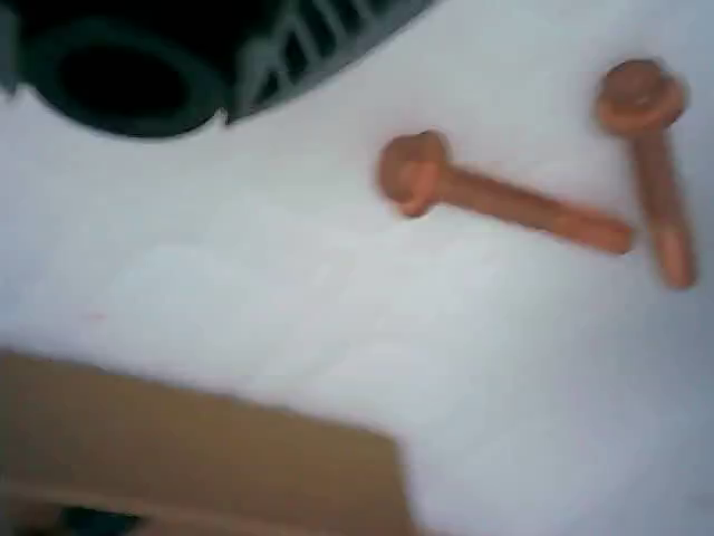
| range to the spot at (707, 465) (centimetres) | 19.6 |
